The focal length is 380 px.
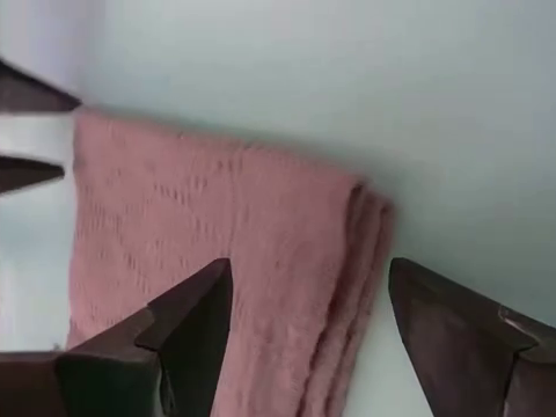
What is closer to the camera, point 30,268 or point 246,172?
point 246,172

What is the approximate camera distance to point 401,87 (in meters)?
0.11

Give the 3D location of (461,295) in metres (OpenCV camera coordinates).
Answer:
(0.039, 0.019, 0.079)

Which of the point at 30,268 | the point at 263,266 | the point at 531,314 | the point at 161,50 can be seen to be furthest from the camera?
the point at 30,268

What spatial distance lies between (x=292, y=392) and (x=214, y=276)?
0.223 ft

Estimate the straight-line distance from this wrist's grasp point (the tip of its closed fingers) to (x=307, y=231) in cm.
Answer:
1.9

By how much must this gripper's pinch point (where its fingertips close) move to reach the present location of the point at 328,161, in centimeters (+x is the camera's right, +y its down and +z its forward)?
(0.8, -3.6, 1.9)

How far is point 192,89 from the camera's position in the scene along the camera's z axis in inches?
7.26

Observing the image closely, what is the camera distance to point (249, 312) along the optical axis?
0.14 meters

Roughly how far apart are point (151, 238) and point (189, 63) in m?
0.09

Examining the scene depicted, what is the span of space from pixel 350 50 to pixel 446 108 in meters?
0.04

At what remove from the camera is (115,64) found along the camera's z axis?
9.70 inches

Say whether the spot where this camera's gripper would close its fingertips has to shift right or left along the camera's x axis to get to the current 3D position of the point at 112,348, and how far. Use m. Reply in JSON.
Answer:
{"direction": "left", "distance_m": 0.036}

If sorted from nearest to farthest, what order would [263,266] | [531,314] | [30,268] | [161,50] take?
[531,314] → [263,266] → [161,50] → [30,268]

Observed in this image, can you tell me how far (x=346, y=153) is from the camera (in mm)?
123

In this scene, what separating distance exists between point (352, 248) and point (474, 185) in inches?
1.50

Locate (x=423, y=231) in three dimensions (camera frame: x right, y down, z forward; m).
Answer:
(0.041, 0.006, 0.106)

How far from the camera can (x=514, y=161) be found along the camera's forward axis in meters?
0.09

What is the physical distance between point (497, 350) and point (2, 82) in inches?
11.81

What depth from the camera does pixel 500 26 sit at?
0.291 feet

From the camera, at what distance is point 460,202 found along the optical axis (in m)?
0.10

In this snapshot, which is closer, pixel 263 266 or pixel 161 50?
pixel 263 266

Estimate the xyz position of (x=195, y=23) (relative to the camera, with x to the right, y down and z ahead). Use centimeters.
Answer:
(-4.0, -8.9, 18.0)

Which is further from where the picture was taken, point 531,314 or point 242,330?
point 242,330

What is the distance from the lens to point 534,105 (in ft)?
0.28

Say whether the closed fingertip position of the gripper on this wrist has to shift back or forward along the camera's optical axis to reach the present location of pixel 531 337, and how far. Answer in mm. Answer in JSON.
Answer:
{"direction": "back", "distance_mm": 48}

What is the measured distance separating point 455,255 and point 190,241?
0.11 m
